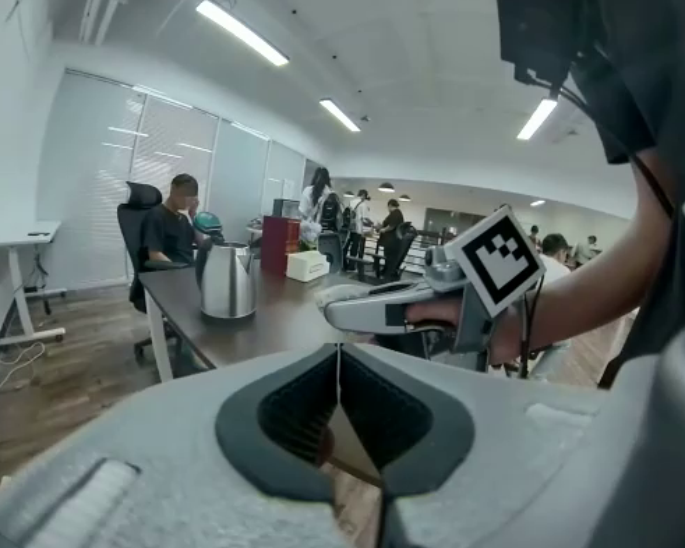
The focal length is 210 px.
Depth of the kettle at pixel x=229, y=282 from the viewer?
approx. 0.50m
Depth reading at the surface at x=479, y=141?
approx. 3.51m
Let me know how far beyond the surface at x=148, y=258 the surface at x=225, y=123 sits along the viewing direction.
approx. 1.41m
How long would a straight line from the kettle at pixel x=229, y=282 to the surface at x=148, y=258 be?
approx. 1.00m
How far into the scene is the surface at x=274, y=162, counting from the camera?
approx. 3.48m
Is the surface at x=501, y=239 less than 0.2m away from where the picture was taken?
yes
Give me the range from the camera to the surface at x=530, y=168.
approx. 3.20m
